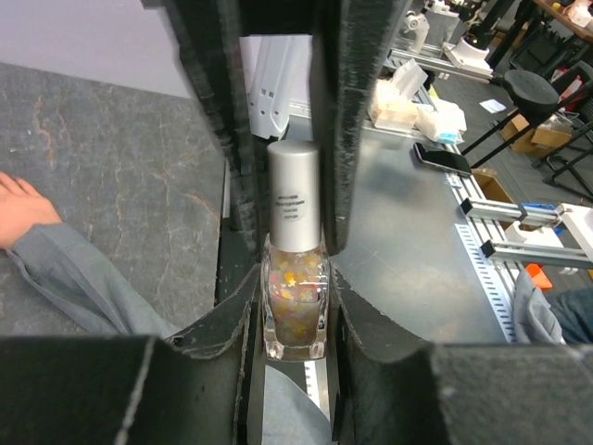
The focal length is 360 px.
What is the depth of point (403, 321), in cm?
55.7
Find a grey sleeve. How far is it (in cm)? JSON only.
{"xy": [54, 257], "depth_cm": 42.3}
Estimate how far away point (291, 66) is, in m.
0.434
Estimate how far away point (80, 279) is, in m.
0.414
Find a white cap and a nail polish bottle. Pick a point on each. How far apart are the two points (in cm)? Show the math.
White cap: pixel (295, 227), depth ≈ 10.3 cm
Nail polish bottle: pixel (295, 261), depth ≈ 10.7 cm
Difference across the image ≈ 1.0 cm
Depth difference = 10.7 − 10.3 = 0.4 cm
Distance = √(difference across the image² + depth difference²) = √(1.0² + 0.4²) = 1.1 cm
